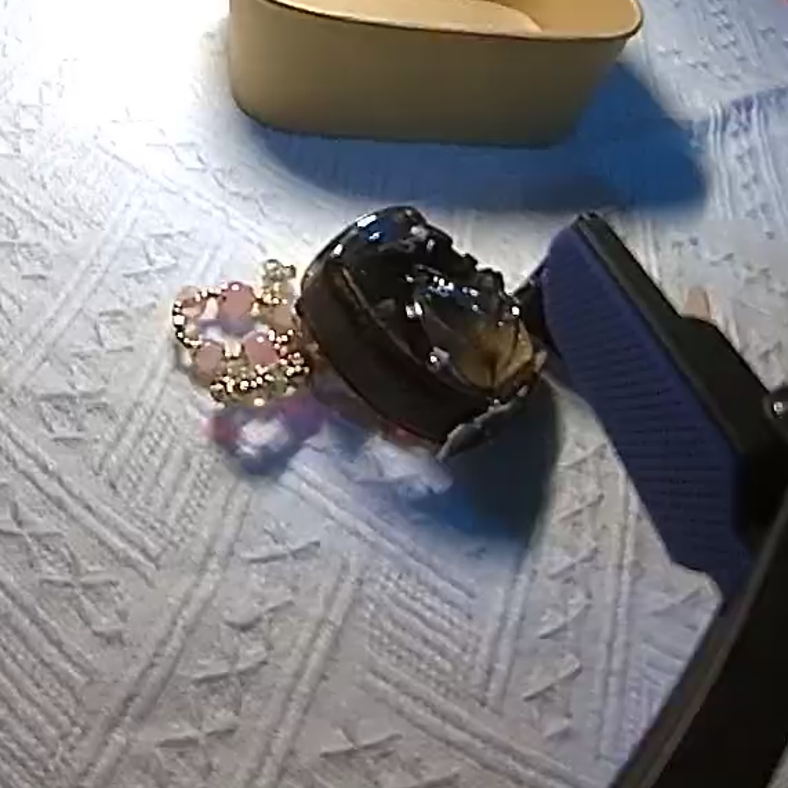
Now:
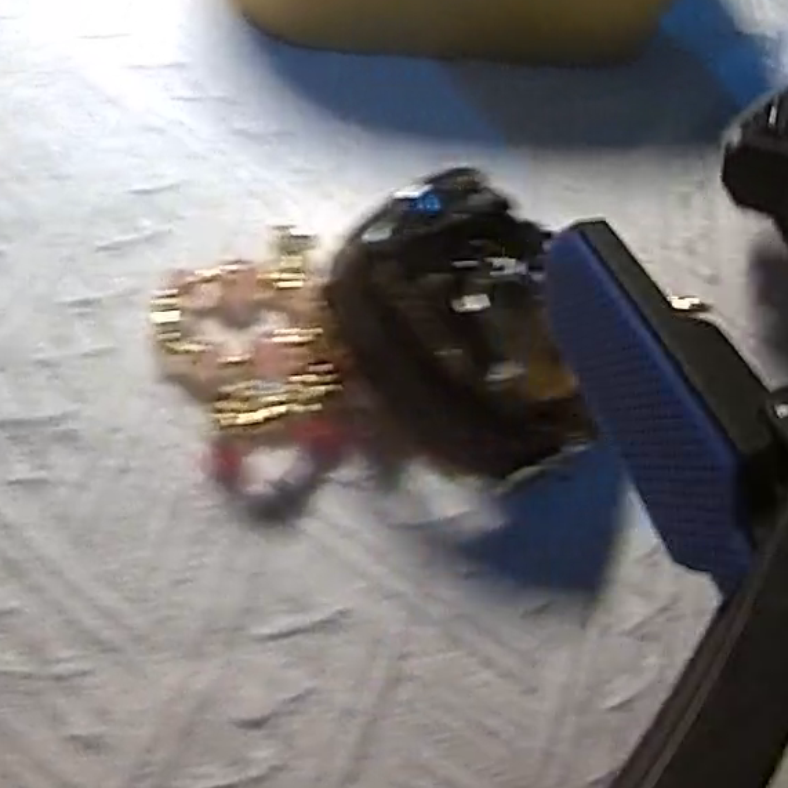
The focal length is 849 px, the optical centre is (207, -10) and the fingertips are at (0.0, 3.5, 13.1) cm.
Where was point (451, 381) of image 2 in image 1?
[397, 360]
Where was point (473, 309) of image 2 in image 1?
[418, 315]
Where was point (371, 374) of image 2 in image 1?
[336, 366]
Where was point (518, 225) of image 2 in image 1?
[453, 255]
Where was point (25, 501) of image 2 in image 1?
[66, 454]
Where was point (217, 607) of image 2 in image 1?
[214, 537]
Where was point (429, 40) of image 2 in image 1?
[390, 125]
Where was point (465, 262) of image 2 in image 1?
[412, 279]
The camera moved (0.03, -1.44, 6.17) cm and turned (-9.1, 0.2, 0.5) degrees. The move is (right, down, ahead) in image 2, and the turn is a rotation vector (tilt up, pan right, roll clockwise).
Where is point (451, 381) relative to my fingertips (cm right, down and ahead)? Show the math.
Same point in image 1: (397, 360)
Lens distortion: significant, but it mostly cancels in the depth
Corrected for the turn = (397, 360) rotated by (9.1, -0.2, -0.5) degrees = (386, 207)
Shift in y = 207 - 381 = -174 px
Pixels from centre = 207 - (-10) = 217 px
Depth = (focal length * move down - pixels from centre * move ahead) / shift = (849 * (-1.44) - 217 * 6.17) / (-174) = (-1222.56 - 1338.89) / (-174) = -2561.45 / (-174) = 14.7 cm
Right of the camera: about 4.7 cm
Down from the camera: about 7.6 cm
Offset = (right, down, depth) - fingertips = (4.7, 7.6, 14.7) - (0.0, 3.5, 13.1) = (4.7, 4.1, 1.6) cm
Between the fingers? no
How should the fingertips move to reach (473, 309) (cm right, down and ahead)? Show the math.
Same point in image 1: (418, 315)
Lens distortion: significant, but it mostly cancels in the depth
Corrected for the turn = (418, 315) rotated by (9.1, -0.2, -0.5) degrees = (407, 166)
Shift in y = 166 - 309 = -143 px
Pixels from centre = 166 - (-10) = 176 px
Depth = (focal length * move down - pixels from centre * move ahead) / shift = (849 * (-1.44) - 176 * 6.17) / (-143) = (-1222.56 - 1085.92) / (-143) = -2308.48 / (-143) = 16.1 cm
Right of the camera: about 5.6 cm
Down from the camera: about 6.7 cm
Offset = (right, down, depth) - fingertips = (5.6, 6.7, 16.1) - (0.0, 3.5, 13.1) = (5.6, 3.2, 3.0) cm
Between the fingers? no
